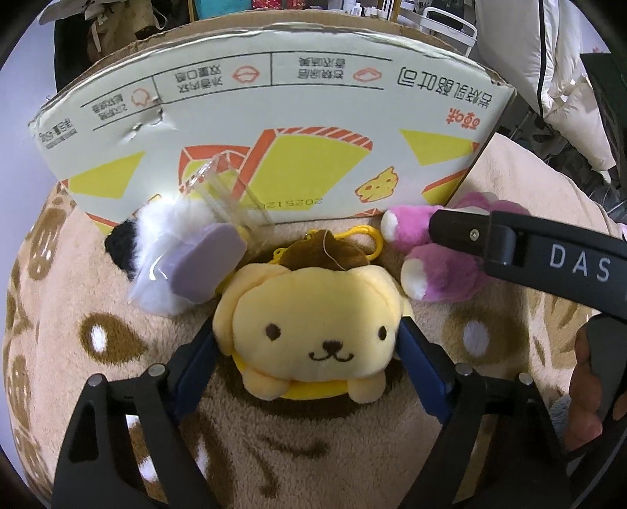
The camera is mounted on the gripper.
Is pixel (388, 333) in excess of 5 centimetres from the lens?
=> yes
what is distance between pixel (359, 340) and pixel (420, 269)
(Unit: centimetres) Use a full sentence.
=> From pixel (359, 340) to pixel (420, 269) it is 4.2 centimetres.
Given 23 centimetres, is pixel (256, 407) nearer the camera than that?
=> yes
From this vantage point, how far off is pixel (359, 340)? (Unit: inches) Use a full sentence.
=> The distance from the camera to pixel (359, 340) is 3.7 inches.
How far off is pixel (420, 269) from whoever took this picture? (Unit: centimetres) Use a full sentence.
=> Pixel (420, 269) has a depth from the camera of 10.3 centimetres.
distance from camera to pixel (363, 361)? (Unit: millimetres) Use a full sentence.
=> The camera sees pixel (363, 361) at a depth of 94 millimetres.
